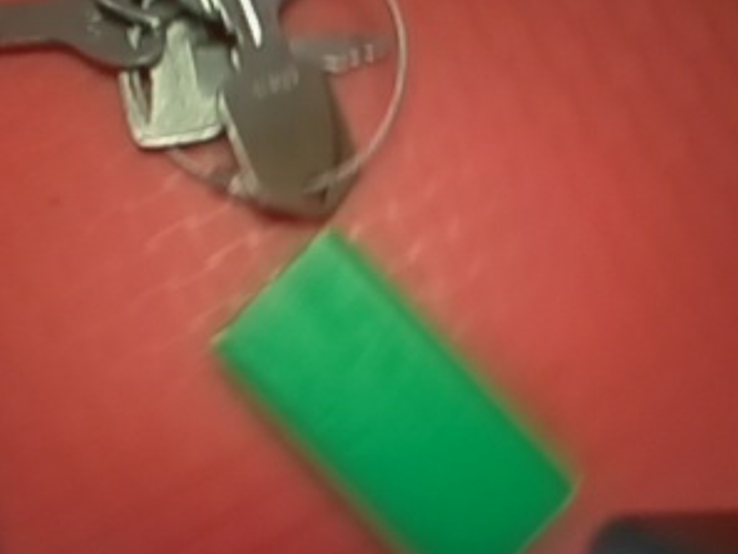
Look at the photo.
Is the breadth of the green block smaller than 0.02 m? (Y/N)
N

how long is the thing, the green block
0.063 m

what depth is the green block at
0.140 m

